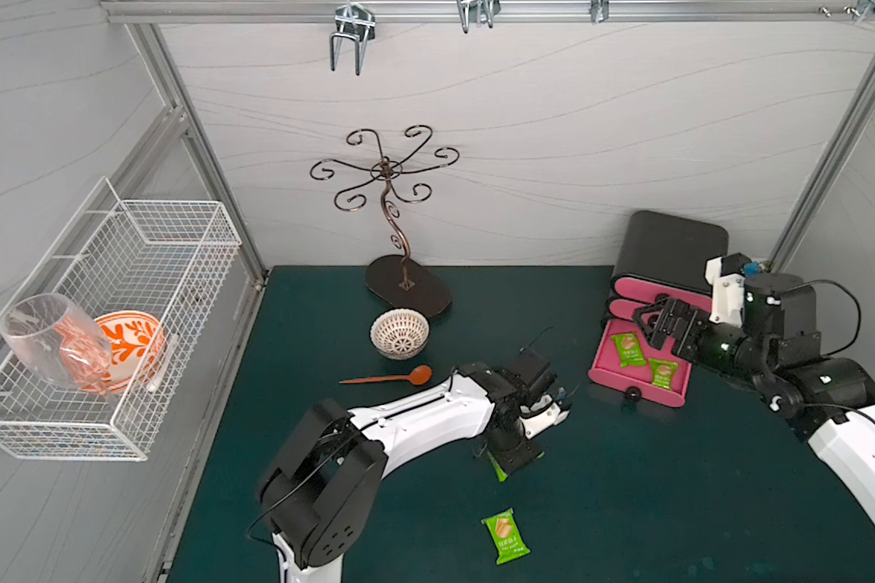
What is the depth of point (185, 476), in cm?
97.6
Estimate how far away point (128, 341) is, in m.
0.684
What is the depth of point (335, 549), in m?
0.503
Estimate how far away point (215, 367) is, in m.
1.119
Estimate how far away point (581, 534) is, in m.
0.867
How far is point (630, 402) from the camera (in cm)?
101.4
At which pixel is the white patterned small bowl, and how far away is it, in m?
(398, 335), 1.104 m
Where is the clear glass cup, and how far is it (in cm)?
(72, 354), 55.9 cm
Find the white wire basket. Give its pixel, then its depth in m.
(88, 359), 0.558 m
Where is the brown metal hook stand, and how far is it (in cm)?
(406, 282), 119.1 cm
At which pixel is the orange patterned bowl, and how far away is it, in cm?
(136, 341), 68.6 cm
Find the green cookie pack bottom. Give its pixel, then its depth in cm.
(503, 529), 85.6 cm
